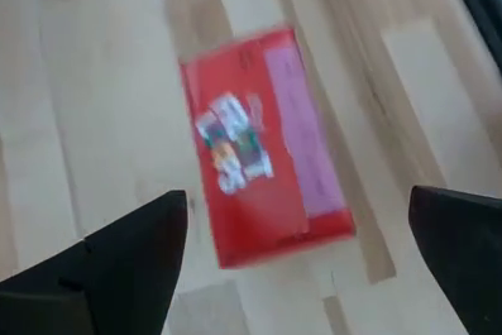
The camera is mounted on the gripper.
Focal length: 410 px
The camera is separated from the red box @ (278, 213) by 5 in.
